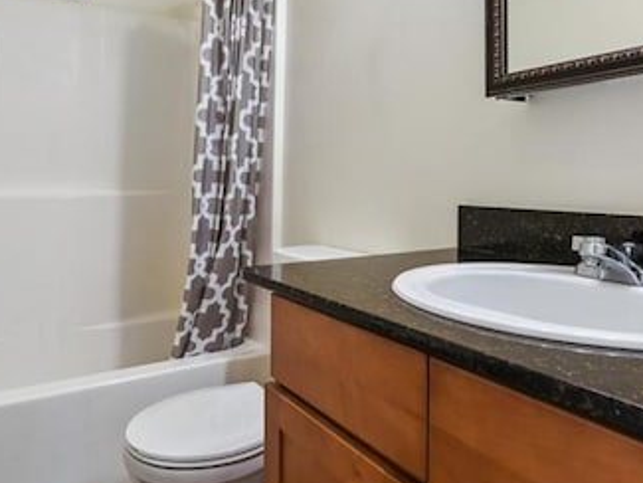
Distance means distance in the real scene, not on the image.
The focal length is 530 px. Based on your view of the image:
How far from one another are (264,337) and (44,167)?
48.4 inches

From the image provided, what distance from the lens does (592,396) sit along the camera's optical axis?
0.49 m

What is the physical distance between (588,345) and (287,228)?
4.95 feet

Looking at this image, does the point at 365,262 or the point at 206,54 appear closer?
the point at 365,262

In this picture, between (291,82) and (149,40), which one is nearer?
(291,82)

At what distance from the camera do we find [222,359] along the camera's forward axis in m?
1.86

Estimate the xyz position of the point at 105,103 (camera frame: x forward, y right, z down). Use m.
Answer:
(2.38, -1.01, -0.64)

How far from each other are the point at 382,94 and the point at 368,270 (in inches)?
29.6

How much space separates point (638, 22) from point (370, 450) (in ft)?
2.92

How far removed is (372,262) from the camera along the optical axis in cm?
113

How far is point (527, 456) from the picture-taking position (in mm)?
570

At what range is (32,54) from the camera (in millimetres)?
2175

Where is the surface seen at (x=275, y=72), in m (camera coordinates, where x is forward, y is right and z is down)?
(2.00, -0.18, -0.65)

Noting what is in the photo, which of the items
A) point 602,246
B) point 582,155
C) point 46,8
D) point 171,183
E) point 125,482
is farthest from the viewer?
point 171,183

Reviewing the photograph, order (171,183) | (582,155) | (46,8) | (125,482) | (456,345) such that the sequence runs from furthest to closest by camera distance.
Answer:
(171,183)
(46,8)
(125,482)
(582,155)
(456,345)

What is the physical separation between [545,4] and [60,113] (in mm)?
1989

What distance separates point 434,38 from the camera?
55.7 inches

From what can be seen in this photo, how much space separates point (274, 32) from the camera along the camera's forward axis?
1967mm

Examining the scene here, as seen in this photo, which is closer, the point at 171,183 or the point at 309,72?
the point at 309,72

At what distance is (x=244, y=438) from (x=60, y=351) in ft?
4.69

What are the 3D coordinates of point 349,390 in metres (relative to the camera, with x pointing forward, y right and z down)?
(0.80, 0.04, 0.22)

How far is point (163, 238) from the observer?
2.59 meters

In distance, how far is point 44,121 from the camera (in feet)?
7.29
